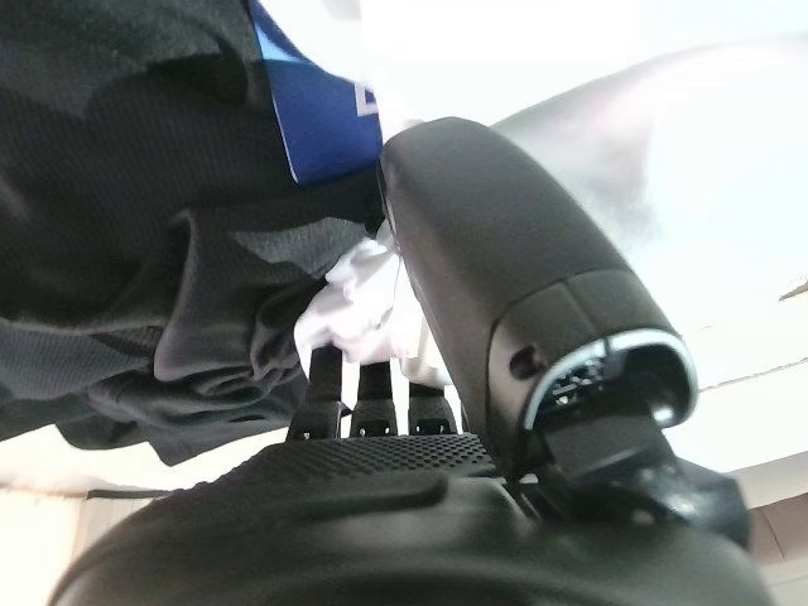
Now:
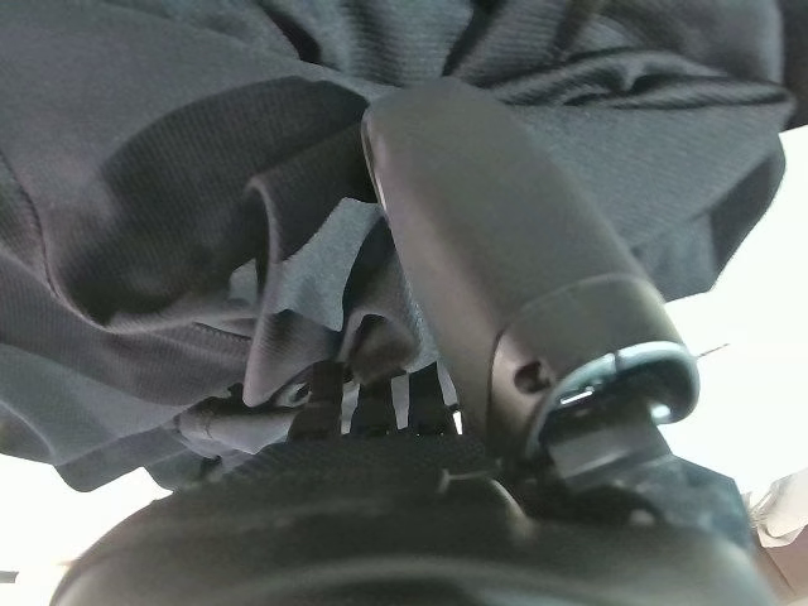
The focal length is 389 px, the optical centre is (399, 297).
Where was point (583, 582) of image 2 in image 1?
on the gripper
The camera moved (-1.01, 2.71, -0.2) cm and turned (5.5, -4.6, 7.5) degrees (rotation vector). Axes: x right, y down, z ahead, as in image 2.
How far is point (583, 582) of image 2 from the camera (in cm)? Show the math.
Match in image 1: it moves with the camera, so can't triangulate
Depth ~ 4.3 cm
